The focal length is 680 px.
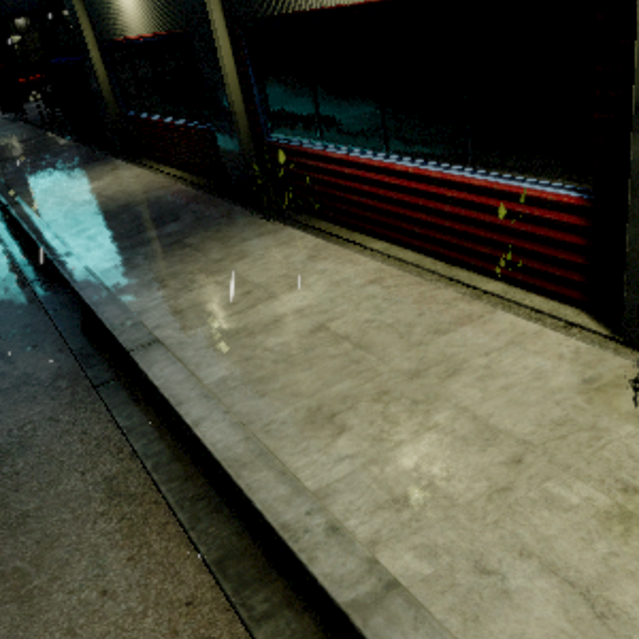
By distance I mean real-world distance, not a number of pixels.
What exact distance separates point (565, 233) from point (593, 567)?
10.8 ft

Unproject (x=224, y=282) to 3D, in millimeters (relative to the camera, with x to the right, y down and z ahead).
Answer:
(-1079, -389, 7890)

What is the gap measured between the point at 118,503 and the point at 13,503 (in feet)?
2.95

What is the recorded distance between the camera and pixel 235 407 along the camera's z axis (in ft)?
17.4

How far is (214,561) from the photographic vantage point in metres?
4.07

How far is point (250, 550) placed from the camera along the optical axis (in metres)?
4.09

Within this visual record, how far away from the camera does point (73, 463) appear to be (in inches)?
216

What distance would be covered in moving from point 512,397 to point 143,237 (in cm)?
694

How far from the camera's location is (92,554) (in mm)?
4432

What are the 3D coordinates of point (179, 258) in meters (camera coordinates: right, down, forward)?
(-1.80, -0.74, 8.98)

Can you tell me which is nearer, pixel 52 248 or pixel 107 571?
pixel 107 571

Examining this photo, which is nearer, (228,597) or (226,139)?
(228,597)

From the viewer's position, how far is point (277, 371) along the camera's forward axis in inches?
225

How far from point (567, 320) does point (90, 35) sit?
14747 millimetres

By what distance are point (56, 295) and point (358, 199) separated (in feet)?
13.7

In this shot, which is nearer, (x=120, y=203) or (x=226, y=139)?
(x=226, y=139)

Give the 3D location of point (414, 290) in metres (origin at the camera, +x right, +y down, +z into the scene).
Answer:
(0.93, -0.25, 6.71)

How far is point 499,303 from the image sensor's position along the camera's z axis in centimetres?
644

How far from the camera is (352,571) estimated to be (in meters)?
3.49

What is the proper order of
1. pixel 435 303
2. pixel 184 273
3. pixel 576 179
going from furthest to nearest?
1. pixel 184 273
2. pixel 435 303
3. pixel 576 179

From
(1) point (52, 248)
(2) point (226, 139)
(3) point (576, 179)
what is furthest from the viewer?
(2) point (226, 139)

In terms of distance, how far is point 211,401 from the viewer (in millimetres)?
5411

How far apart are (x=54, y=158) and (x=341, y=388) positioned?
16.0 meters
